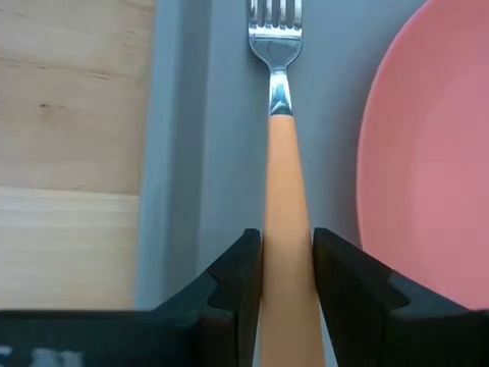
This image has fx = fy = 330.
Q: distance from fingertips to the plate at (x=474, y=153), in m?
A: Approx. 0.136 m.
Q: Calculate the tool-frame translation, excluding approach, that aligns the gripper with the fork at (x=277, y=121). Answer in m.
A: Left by 0.001 m / up by 0.036 m.
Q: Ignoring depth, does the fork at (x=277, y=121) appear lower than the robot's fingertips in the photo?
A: No.
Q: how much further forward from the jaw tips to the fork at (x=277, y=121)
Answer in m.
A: Approx. 0.025 m.
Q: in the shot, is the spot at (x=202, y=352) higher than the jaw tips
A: No.
